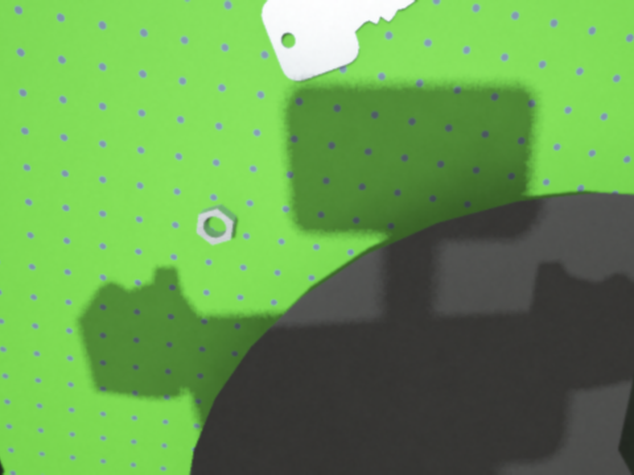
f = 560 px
- Estimate how far the nut @ column 209, row 231 sits to the left or right of the gripper tips. I need it in centimetres. A rough figure will do.
- 4 centimetres left
- Exercise: find the lateral displacement from the fingertips to point column 12, row 141. I need it in centimetres. A rough figure will do.
- 9 centimetres left
- Does the end effector need a leftward or rightward shift to align with point column 374, row 3?
- right
- With 20 centimetres more along my pointing direction, would I still be short of the nut @ column 209, row 231?
- no
- State the up/down offset of the key @ column 321, row 31 from the gripper's pointing line in the tool frame. I need it in centimetres. A rough figure will do.
- 5 centimetres up
- The key @ column 321, row 31: how far in front of the fingers, along the direction the hand points? I need it in centimetres. A rough figure will do.
- 8 centimetres
